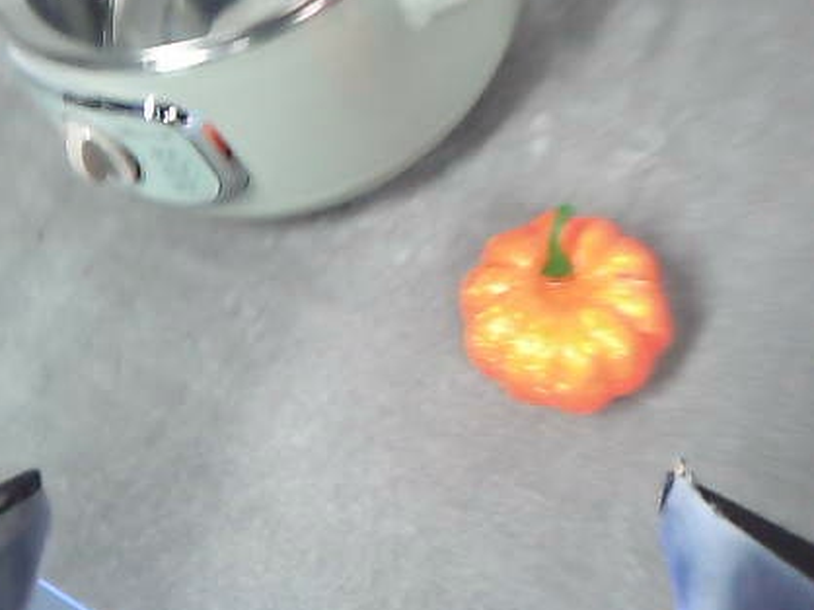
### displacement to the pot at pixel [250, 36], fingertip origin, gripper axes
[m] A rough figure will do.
Left 0.04 meters, then up 0.05 meters, then forward 0.22 meters.

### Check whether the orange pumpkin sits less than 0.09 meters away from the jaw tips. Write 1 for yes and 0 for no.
0

